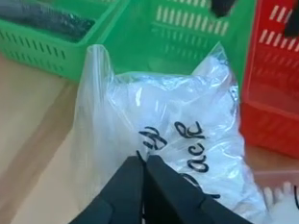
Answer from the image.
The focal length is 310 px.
The point at [66, 2] lies at roughly 36.2 centimeters from the camera.
The z-distance from the camera to the point at [219, 120] is 13.1 centimeters.
The range from the camera to the point at [232, 158] is 12.8 centimeters.
The straight-line distance between the point at [232, 158] and the point at [219, 120] is 1.6 centimeters.
Going straight from the point at [66, 2] to the point at [184, 102] covers 28.9 centimeters.
Of the point at [15, 159] and the point at [184, 102], the one farther from the camera is the point at [15, 159].
